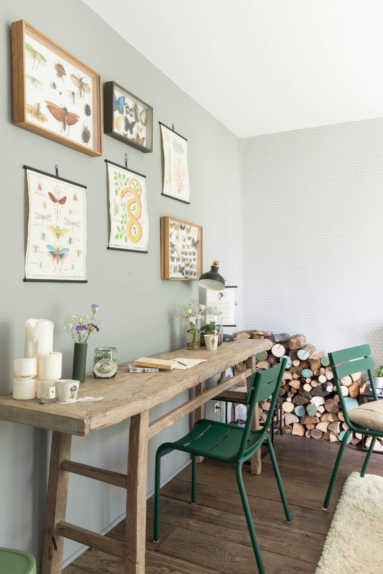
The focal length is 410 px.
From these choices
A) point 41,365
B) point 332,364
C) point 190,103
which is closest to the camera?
point 41,365

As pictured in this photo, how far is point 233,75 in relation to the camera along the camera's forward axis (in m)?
2.69

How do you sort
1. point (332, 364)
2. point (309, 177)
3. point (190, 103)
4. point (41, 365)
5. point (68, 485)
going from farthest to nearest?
point (309, 177) → point (190, 103) → point (332, 364) → point (68, 485) → point (41, 365)

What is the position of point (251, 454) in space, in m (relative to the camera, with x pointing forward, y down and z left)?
(1.84, 0.75, -0.27)

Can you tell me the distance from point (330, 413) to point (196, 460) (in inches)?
47.3

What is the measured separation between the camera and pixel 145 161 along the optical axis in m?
2.40

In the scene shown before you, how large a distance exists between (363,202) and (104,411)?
9.87 ft

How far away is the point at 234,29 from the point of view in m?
2.20

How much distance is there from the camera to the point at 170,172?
2643mm

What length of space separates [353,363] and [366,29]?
6.13ft

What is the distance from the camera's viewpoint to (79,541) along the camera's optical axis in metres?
1.54

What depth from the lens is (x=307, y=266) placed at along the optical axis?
3.66m

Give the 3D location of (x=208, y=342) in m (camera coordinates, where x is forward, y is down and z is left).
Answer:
(2.50, 0.34, -0.10)

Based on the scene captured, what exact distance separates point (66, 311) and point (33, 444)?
1.82 ft

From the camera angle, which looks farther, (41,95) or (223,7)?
(223,7)

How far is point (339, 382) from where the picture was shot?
224cm

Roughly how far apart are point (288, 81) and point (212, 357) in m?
1.95

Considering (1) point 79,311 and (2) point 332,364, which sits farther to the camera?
(2) point 332,364

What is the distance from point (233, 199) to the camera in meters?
3.75

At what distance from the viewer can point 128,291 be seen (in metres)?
2.23

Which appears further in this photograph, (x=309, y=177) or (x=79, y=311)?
(x=309, y=177)

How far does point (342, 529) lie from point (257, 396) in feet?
3.06

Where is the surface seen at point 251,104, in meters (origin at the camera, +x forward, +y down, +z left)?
(3.16, -1.41, -0.46)
